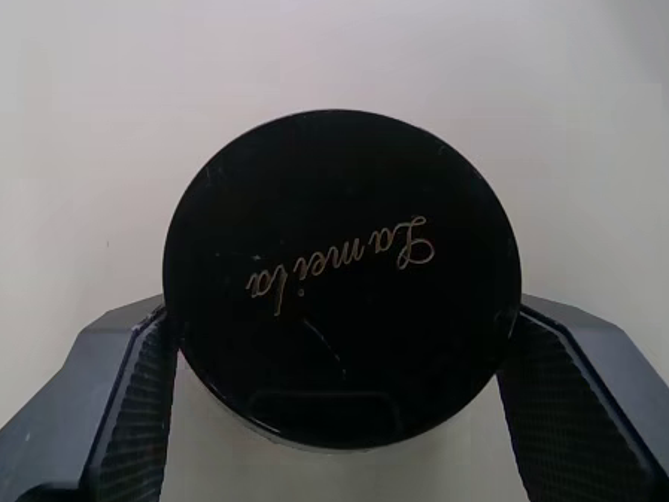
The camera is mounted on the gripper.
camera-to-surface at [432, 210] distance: 3.4 in.
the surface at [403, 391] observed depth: 3.2 in.
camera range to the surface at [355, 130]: 3.4 in.
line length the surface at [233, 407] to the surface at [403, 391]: 0.9 in.
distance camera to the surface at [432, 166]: 3.4 in.
